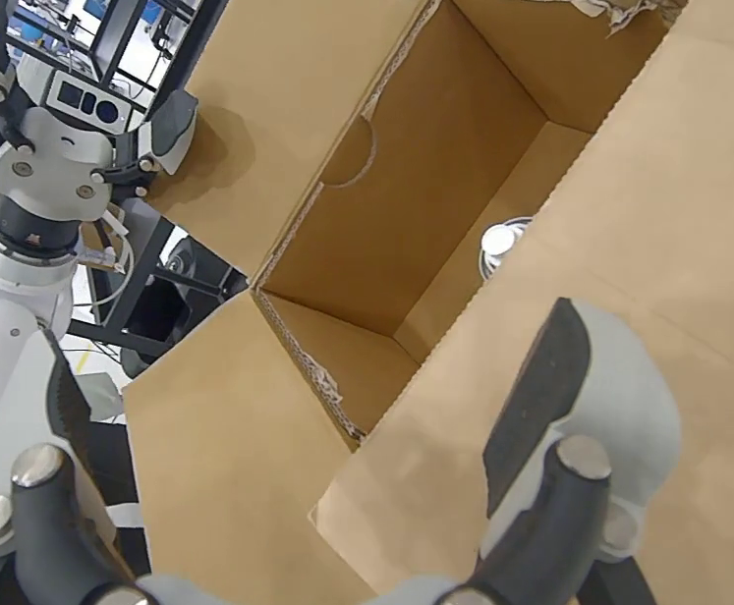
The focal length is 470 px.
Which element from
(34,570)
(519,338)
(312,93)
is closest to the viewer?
(34,570)

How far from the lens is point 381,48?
28.1 centimetres

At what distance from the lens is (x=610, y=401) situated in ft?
0.266

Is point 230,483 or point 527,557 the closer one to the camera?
point 527,557

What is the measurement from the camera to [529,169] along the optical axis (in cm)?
36.4

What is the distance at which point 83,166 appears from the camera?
0.284 m

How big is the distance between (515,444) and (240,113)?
28.3 centimetres

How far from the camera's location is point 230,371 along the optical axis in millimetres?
278

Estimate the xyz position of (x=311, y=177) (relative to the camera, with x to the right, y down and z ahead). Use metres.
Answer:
(-0.035, -0.077, 0.297)

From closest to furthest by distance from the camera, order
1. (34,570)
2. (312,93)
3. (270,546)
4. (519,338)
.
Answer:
(34,570), (519,338), (270,546), (312,93)

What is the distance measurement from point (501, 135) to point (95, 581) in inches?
13.49

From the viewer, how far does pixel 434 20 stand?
0.903 feet

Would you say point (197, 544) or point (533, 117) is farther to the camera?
point (533, 117)

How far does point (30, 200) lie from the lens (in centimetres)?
28.5

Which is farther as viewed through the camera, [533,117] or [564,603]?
[533,117]

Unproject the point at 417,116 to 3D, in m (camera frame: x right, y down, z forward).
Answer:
(0.032, -0.115, 0.298)

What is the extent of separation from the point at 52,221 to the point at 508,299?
1.001 ft

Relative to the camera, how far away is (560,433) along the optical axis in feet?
0.264

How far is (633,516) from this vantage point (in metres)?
0.080

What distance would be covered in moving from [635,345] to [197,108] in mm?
306

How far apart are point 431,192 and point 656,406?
26.9cm

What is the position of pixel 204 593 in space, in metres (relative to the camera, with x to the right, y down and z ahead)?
(-0.021, 0.037, 0.060)

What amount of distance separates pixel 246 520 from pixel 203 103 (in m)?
0.255
